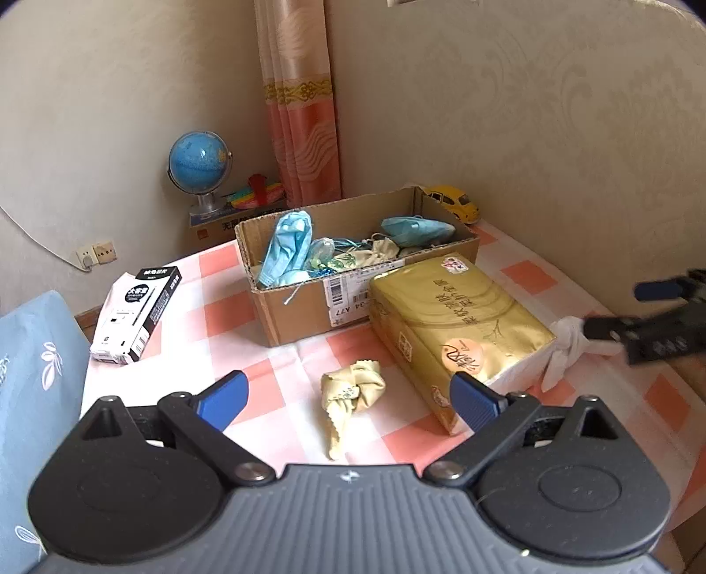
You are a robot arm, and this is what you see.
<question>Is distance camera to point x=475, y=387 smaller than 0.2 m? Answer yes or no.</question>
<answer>yes</answer>
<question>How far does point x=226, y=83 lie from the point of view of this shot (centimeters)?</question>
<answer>93.0 cm.</answer>
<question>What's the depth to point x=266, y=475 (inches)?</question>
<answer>2.3 in, roughly.</answer>
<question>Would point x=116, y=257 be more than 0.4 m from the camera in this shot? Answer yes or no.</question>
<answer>yes</answer>
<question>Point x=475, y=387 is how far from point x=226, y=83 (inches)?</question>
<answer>About 48.7 in apart.</answer>
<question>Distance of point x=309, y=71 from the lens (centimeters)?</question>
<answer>Approximately 68.9 cm.</answer>
